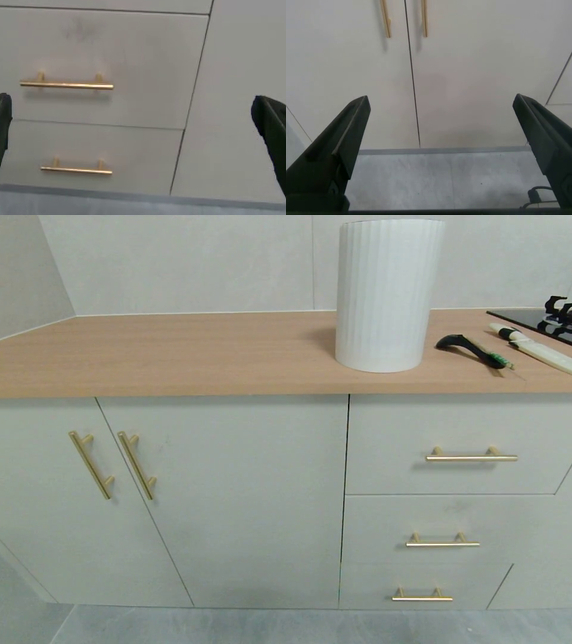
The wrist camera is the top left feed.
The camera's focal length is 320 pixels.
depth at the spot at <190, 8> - 0.451 meters.
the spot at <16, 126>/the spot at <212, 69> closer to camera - The spot at <212, 69>.
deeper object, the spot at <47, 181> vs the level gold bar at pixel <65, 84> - The spot at <47, 181>.
